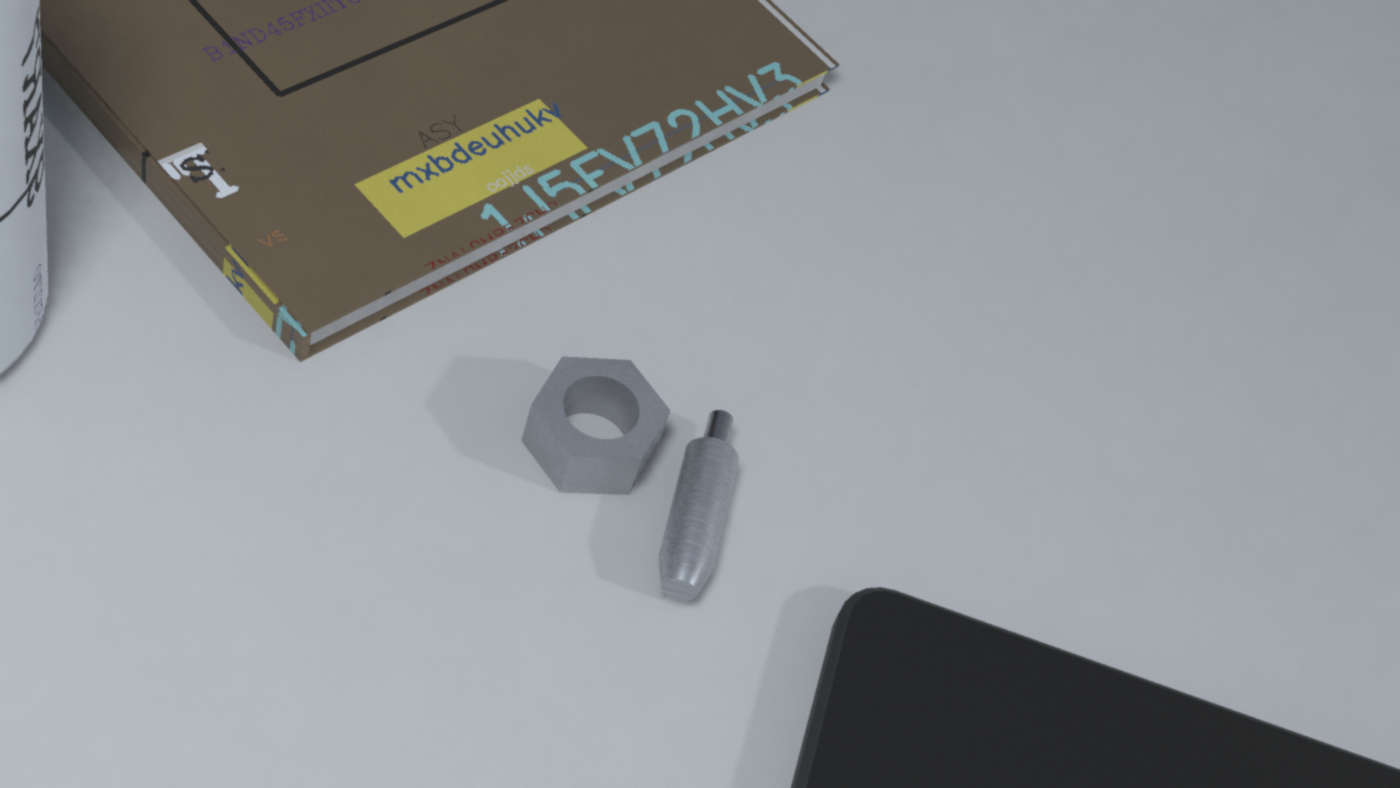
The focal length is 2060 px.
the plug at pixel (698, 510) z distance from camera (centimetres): 42.1
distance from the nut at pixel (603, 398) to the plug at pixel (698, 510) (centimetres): 3.6
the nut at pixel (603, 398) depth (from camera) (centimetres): 43.9
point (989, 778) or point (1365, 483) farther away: point (1365, 483)
